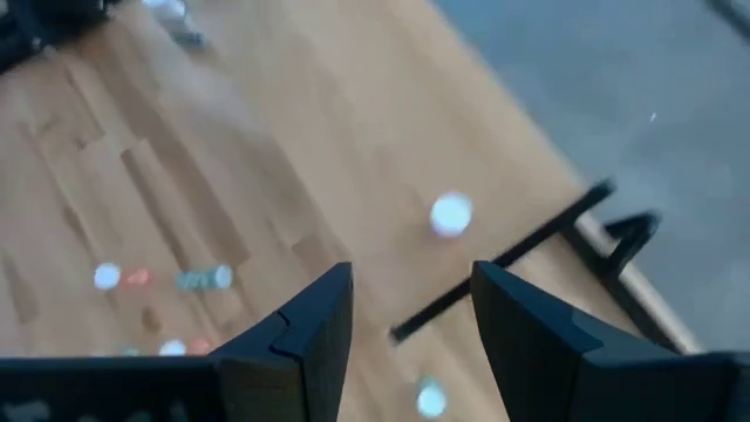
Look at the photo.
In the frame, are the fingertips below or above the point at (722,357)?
above
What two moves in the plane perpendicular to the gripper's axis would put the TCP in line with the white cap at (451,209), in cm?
3.5 cm right and 3.3 cm down
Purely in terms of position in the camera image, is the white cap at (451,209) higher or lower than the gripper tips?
higher
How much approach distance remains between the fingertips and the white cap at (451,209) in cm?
14.6 cm
